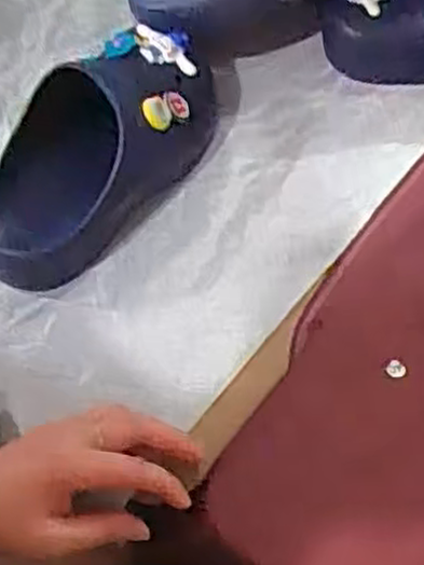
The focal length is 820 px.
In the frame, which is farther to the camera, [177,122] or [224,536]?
[177,122]

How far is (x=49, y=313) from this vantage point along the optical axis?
594 millimetres

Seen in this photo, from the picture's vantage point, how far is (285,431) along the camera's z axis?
1.776 ft

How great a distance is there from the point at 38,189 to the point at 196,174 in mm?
130

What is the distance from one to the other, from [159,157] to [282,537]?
0.303 m

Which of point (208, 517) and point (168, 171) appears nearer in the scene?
point (208, 517)

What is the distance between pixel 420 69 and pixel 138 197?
1.006ft

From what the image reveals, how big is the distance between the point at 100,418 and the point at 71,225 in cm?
15.2

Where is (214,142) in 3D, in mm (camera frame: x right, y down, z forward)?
(2, -108, 657)

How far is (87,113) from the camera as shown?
0.604 m

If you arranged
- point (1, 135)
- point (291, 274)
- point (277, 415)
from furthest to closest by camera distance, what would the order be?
1. point (1, 135)
2. point (291, 274)
3. point (277, 415)

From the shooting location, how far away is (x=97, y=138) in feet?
1.977

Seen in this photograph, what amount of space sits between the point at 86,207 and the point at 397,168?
26.1cm

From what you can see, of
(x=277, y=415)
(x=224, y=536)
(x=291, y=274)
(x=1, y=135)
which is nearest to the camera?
(x=224, y=536)

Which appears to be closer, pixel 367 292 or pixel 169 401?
pixel 169 401

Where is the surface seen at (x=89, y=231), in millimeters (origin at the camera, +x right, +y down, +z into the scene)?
(-87, -36, 594)

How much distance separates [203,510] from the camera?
50.2 centimetres

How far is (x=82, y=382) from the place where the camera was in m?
0.564

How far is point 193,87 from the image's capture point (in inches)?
26.59

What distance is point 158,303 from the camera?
59.6cm

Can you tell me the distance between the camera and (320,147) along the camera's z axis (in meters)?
0.702

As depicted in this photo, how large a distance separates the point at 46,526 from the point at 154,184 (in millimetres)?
276

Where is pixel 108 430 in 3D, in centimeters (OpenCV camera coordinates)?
(-6.3, 9.1, 49.7)
